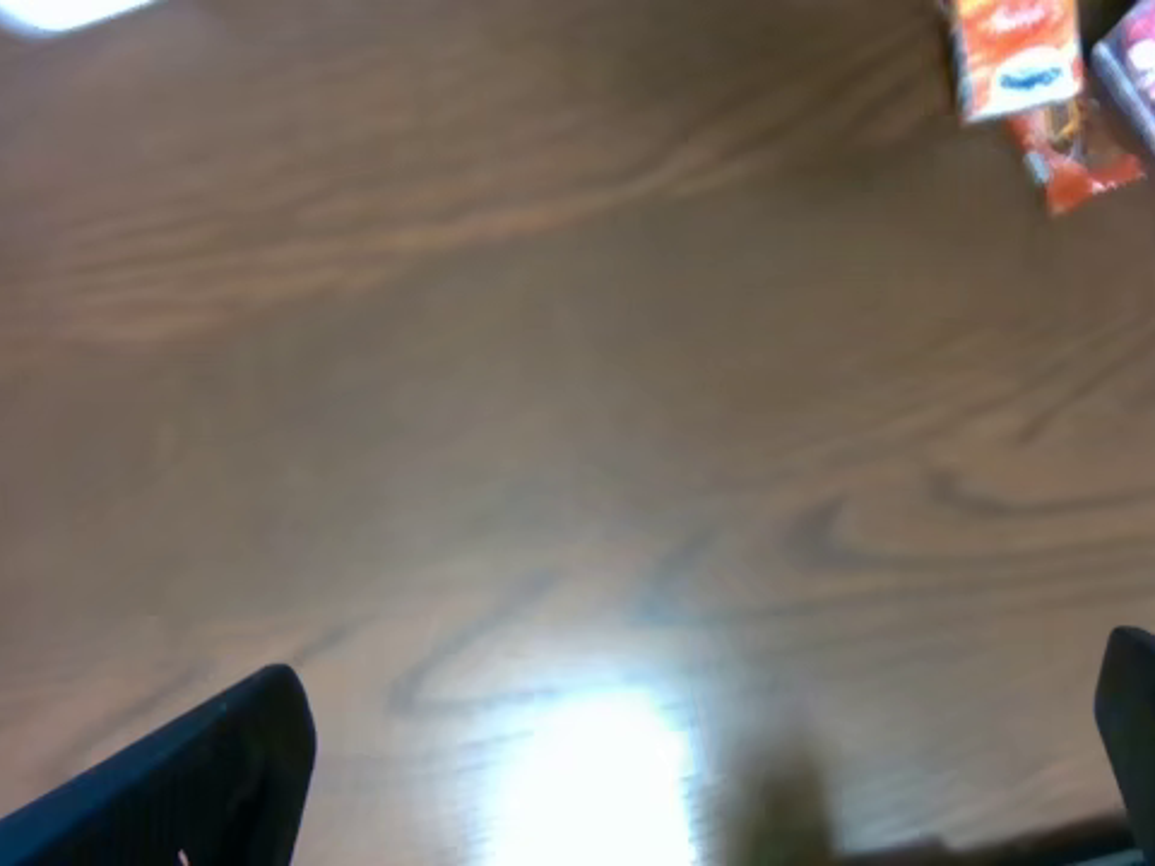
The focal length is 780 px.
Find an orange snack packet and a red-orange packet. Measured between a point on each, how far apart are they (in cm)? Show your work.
Orange snack packet: at (1016, 34), depth ≈ 38.1 cm
Red-orange packet: at (1081, 164), depth ≈ 41.7 cm
Gap in the image plane ≈ 7.2 cm
Depth gap = 41.7 - 38.1 = 3.6 cm
Distance = sqrt(gap in the image plane^2 + depth gap^2) = sqrt(7.2^2 + 3.6^2) = 8.0 cm
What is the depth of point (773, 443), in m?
0.422
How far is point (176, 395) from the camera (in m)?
0.427
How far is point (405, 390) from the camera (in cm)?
42.6
